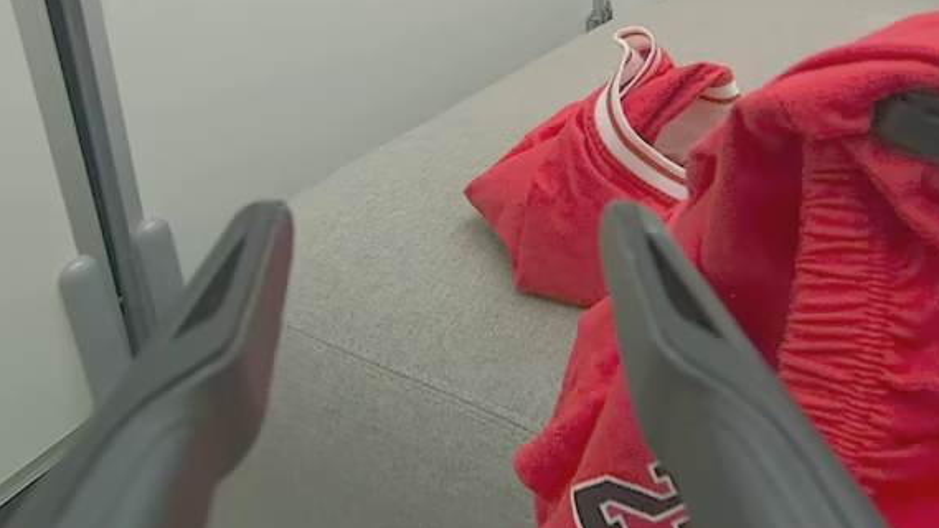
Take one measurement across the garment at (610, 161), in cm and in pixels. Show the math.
True size ≈ 14.3 cm
Opposite edges: (511, 265), (703, 65)
Apparent size = sqrt((703 - 511)^2 + (265 - 65)^2) = 277 px
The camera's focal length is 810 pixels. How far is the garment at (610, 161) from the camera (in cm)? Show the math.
Distance from the camera = focal length * true size / apparent size = 810 * 14.3 / 277 = 41.8 cm
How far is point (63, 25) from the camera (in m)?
0.658
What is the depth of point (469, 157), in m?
0.578
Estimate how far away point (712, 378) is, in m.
0.074
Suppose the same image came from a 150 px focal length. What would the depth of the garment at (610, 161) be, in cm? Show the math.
Distance from the camera = focal length * true size / apparent size = 150 * 14.3 / 277 = 7.7 cm
